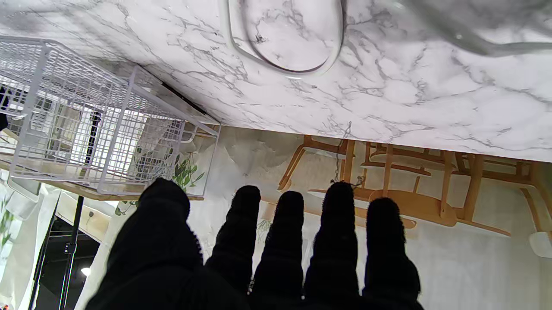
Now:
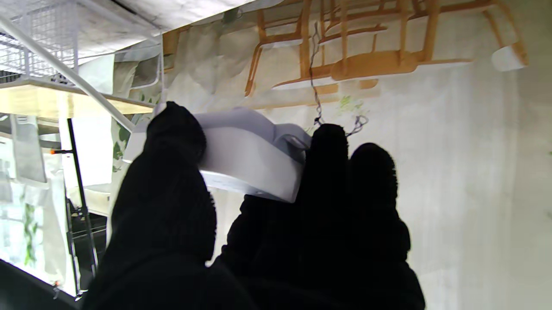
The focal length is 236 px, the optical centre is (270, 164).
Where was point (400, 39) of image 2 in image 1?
[442, 189]
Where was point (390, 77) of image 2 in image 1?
[428, 225]
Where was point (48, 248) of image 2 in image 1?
[12, 265]
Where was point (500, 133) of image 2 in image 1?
out of view
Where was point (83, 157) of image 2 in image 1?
hidden
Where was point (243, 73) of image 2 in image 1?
[281, 167]
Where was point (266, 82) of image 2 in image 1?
[303, 183]
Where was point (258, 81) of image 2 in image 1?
[294, 180]
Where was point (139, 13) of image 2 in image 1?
[209, 113]
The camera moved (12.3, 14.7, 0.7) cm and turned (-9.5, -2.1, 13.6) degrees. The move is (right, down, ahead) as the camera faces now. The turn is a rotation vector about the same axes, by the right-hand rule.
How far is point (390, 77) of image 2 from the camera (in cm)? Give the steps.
In image 1: (428, 225)
Lens distortion: small
Without the rotation = (428, 225) rotated by (9.5, 2.1, -13.6) degrees = (444, 146)
Shift in y = 146 − 77 = 69 px
Pixels from centre = 146 − 164 = -18 px
Depth = (focal length × move down − pixels from centre × move ahead) / shift = (236 × 14.7 − (-18) × 0.7) / 69 = (3469.2 − (-12.6)) / 69 = 3481.8 / 69 = 50.5 cm
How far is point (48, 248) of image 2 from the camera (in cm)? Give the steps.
In image 1: (12, 265)
Lens distortion: too large to triangulate
Estimated depth ≈ 145.0 cm
